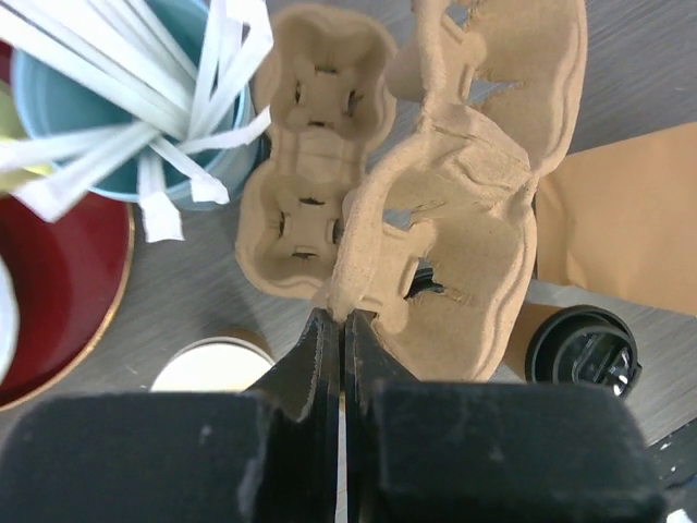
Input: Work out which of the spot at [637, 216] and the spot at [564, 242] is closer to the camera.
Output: spot at [637, 216]
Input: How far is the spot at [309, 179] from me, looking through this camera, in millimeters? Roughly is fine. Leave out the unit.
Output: 318
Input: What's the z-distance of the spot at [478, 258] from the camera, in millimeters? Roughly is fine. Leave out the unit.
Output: 195
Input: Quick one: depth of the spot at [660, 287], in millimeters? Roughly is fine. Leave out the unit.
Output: 271
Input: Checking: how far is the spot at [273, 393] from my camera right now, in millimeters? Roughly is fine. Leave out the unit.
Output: 76
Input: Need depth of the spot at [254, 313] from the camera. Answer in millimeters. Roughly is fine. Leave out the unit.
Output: 373
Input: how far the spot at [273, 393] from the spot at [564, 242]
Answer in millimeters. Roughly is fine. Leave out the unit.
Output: 348
